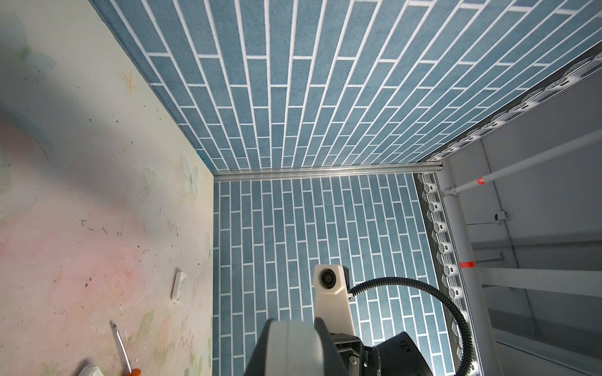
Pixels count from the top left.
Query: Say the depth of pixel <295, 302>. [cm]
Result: 76.3 cm
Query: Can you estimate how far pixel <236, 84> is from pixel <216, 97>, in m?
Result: 0.062 m
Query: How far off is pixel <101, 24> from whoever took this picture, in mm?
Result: 273 mm
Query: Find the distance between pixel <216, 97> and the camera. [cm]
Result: 46.0 cm
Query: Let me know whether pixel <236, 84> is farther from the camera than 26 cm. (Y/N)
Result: Y
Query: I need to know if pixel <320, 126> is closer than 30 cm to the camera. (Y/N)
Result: N
